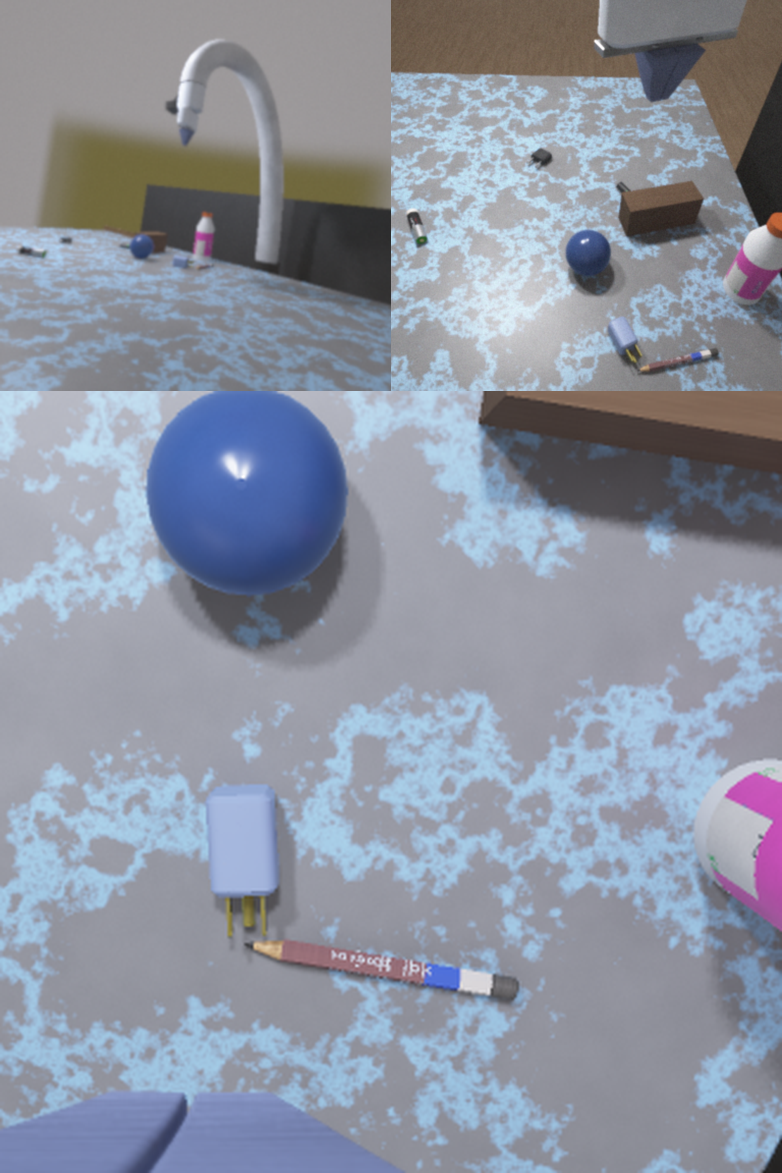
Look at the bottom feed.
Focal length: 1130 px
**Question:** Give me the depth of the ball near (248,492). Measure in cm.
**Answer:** 34.4 centimetres from the camera.

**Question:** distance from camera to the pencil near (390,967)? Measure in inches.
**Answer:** It's 17.0 inches away.

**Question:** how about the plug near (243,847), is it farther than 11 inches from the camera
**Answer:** Yes

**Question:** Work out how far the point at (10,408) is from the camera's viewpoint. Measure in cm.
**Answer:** 39.9 centimetres.

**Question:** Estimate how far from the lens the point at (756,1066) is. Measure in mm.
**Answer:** Somewhere near 459 millimetres.

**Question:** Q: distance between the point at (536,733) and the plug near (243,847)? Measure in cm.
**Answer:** The distance is about 11.9 centimetres.

